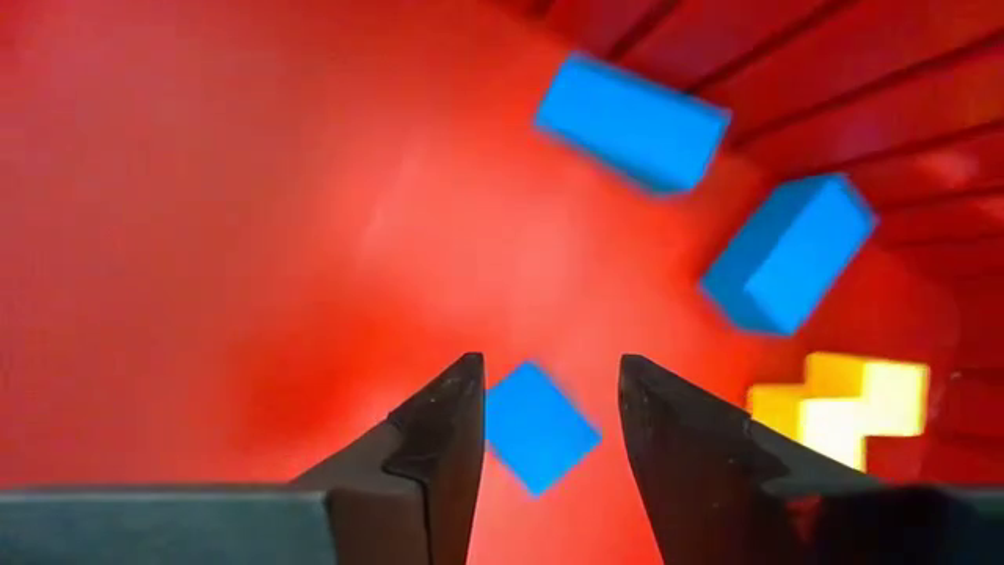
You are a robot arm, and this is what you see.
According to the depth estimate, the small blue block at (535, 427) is 17.6cm from the camera.
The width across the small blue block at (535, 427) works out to 3.9cm.
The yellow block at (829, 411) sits 19.8cm from the camera.
